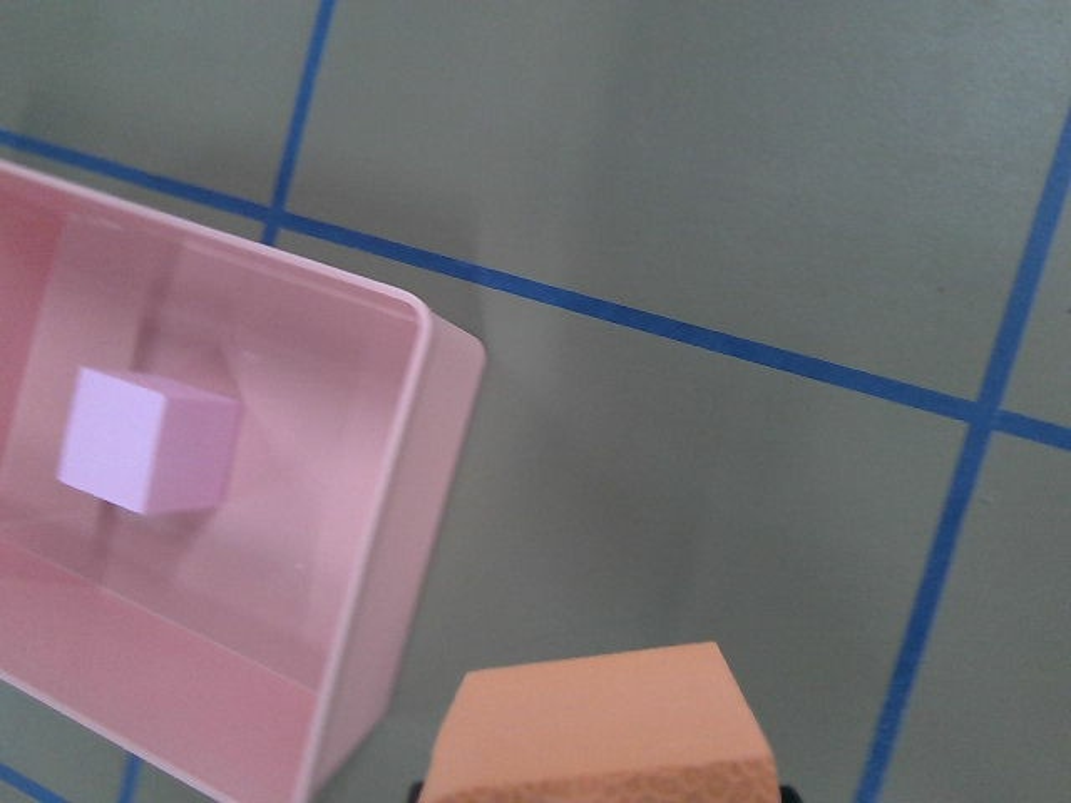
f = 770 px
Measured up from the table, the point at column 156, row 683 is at 0.056 metres.
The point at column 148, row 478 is 0.064 metres above the table.
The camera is 0.399 metres above the table.
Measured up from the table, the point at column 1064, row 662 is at 0.000 metres.
